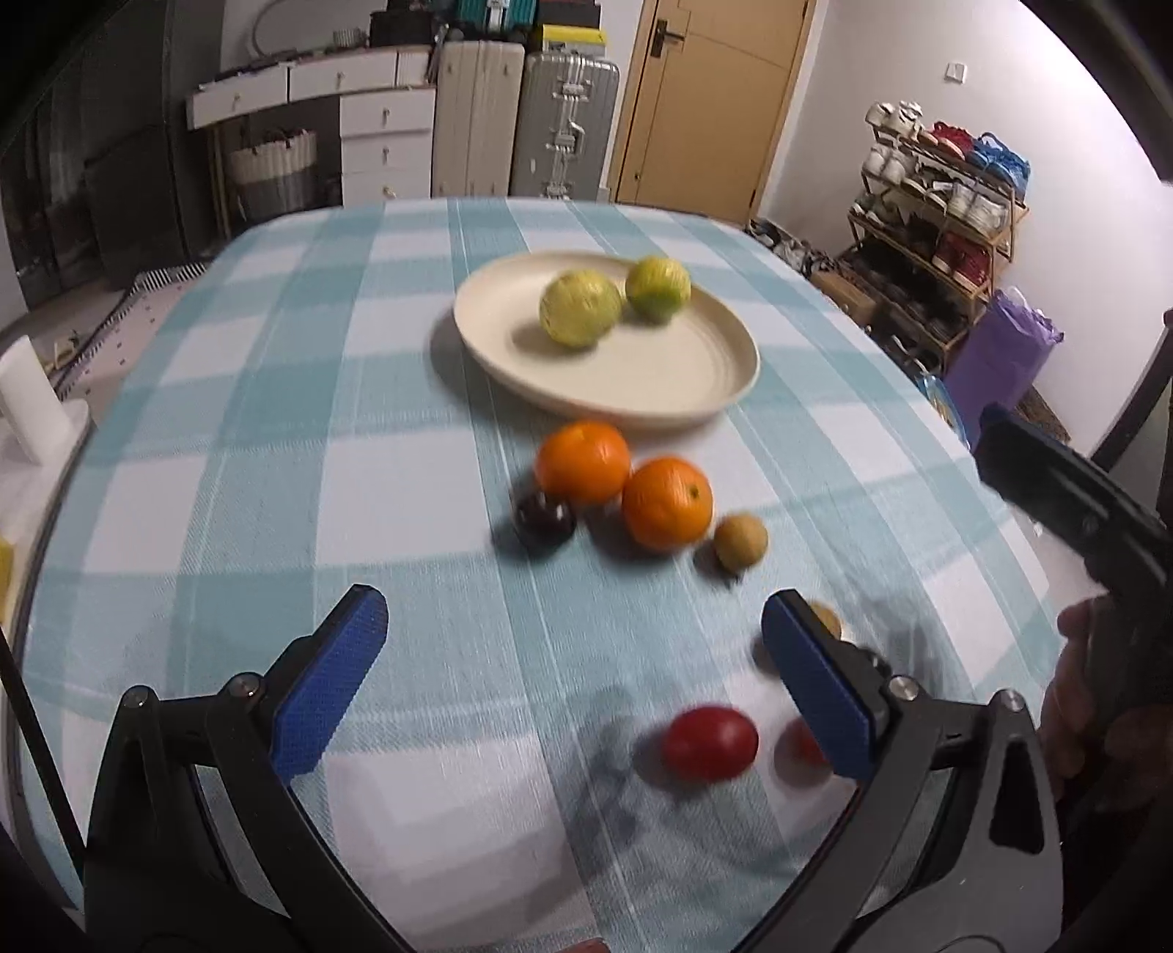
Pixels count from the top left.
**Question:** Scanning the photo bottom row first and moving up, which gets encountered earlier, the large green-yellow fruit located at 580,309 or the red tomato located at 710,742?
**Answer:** The red tomato.

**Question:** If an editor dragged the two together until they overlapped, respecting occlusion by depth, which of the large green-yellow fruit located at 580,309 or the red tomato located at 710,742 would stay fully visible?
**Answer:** The red tomato.

